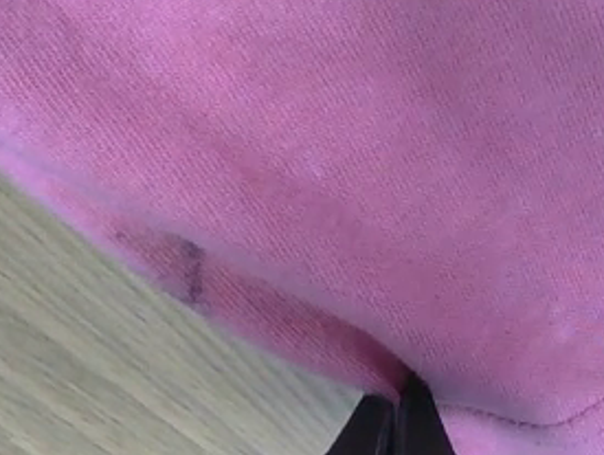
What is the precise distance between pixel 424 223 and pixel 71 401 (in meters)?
0.075

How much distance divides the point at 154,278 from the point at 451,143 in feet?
0.161

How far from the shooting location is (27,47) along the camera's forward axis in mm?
113

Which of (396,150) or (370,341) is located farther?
(370,341)

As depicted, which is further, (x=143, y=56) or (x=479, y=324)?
(x=479, y=324)

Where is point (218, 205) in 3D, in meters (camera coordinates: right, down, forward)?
(-0.011, -0.003, 0.124)

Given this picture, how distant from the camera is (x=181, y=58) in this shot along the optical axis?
11.4 centimetres

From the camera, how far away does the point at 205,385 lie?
15.4 centimetres

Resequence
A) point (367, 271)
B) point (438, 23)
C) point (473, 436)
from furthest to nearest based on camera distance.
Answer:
1. point (473, 436)
2. point (367, 271)
3. point (438, 23)

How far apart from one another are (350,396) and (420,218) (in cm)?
4.2

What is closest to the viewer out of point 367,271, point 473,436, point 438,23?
point 438,23

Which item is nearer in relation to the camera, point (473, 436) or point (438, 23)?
point (438, 23)

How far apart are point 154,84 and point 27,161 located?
0.021 m

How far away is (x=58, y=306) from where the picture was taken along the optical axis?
0.477 feet

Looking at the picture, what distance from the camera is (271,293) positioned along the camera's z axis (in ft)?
0.446

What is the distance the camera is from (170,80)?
116 mm

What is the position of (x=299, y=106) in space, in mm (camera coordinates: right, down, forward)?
(0, -16, 117)

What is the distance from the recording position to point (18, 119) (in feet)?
0.384

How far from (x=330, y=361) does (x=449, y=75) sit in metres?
0.053

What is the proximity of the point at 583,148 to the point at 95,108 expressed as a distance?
0.064 metres

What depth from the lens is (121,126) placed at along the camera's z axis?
0.387 ft

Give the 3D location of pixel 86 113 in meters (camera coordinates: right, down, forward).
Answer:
(-0.027, -0.014, 0.117)

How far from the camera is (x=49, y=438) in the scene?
0.169m
